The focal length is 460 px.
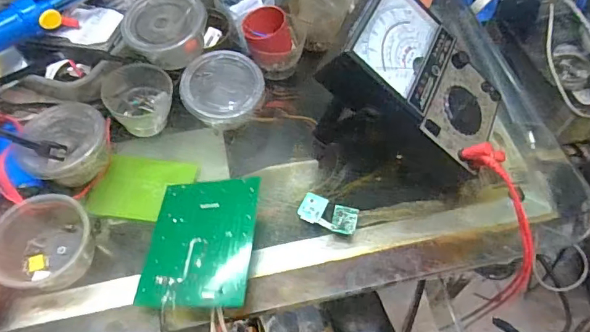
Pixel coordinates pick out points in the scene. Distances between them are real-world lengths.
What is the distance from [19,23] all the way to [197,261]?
274mm

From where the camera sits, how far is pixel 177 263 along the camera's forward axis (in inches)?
14.54

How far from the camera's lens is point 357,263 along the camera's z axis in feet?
1.297

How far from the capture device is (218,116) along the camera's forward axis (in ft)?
1.475

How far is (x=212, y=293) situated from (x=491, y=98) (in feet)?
1.037

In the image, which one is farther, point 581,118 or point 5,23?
point 581,118

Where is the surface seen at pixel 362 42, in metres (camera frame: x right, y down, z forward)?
(0.054, -0.099, 0.368)

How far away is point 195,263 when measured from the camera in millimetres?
363

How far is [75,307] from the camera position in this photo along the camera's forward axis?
374mm

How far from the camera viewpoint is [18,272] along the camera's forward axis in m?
0.385

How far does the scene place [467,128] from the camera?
1.379ft

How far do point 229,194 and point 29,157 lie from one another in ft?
0.586

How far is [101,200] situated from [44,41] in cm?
16.1

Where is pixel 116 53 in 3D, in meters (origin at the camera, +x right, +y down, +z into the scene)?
(-0.172, -0.109, 0.442)

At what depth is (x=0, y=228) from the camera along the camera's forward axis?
0.370m

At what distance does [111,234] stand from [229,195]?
0.454ft

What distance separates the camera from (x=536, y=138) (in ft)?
2.047

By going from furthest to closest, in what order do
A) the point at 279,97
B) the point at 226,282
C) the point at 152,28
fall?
the point at 279,97 → the point at 152,28 → the point at 226,282

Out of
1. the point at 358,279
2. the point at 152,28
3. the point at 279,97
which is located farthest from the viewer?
the point at 279,97

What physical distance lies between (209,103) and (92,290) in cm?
19.8

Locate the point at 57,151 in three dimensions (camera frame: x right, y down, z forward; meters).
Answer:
(-0.208, -0.013, 0.400)

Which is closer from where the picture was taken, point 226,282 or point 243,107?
point 226,282

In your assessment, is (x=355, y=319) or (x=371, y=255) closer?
(x=371, y=255)
